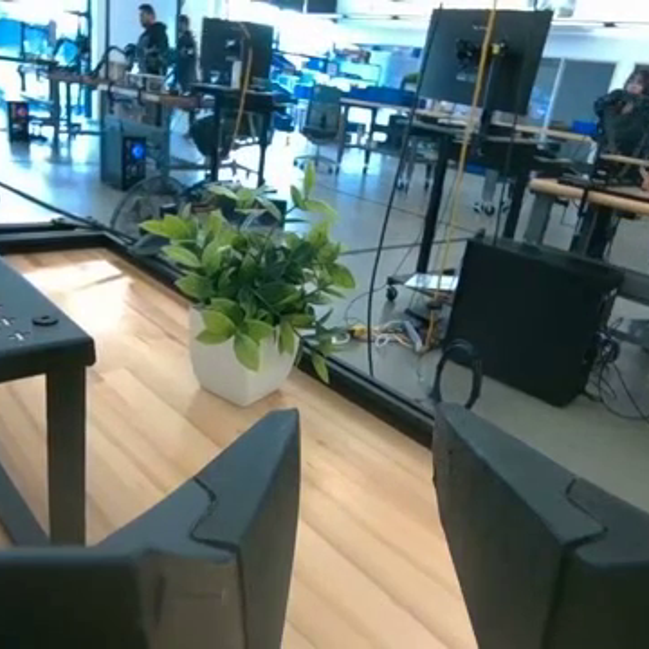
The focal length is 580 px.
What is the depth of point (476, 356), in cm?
236.7
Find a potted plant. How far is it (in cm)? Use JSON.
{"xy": [260, 280], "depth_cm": 41.5}
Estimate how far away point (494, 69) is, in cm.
241.9
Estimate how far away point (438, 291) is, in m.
2.84
